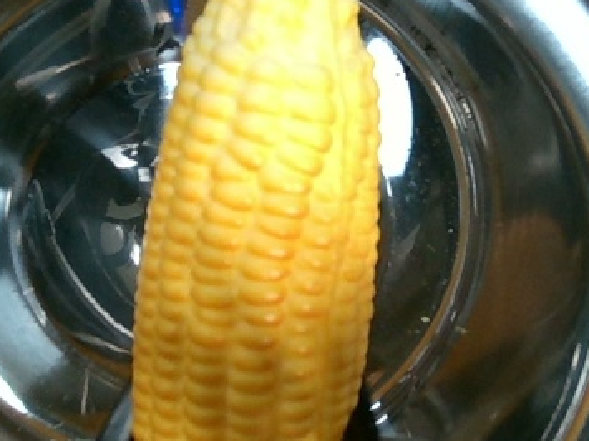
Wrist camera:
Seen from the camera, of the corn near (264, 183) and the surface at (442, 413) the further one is the surface at (442, 413).
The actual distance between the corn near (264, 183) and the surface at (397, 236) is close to 11.9 cm.
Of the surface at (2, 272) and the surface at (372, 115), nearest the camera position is the surface at (372, 115).
